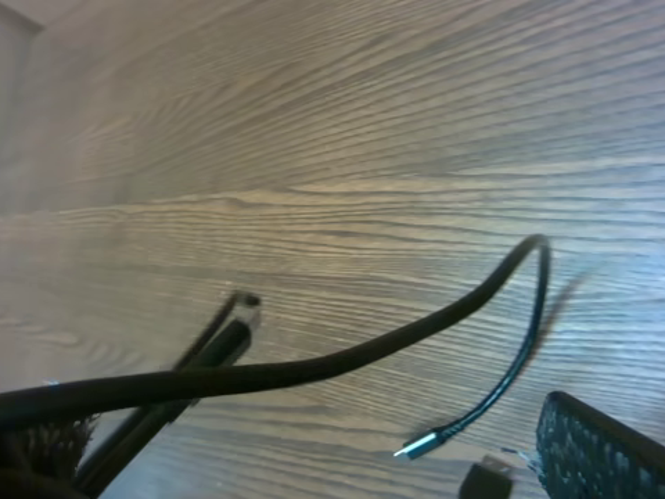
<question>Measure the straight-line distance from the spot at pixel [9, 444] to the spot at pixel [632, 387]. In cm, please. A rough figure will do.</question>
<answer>25</answer>
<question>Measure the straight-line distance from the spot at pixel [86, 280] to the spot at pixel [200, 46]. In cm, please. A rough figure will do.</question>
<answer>31</answer>
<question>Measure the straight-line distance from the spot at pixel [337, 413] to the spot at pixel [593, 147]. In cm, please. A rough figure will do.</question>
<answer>23</answer>
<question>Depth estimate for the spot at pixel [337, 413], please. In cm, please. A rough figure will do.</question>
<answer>31</answer>
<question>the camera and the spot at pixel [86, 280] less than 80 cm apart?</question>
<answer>yes</answer>
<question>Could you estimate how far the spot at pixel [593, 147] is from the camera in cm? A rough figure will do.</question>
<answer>25</answer>
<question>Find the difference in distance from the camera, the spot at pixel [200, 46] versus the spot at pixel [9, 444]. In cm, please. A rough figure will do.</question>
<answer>44</answer>
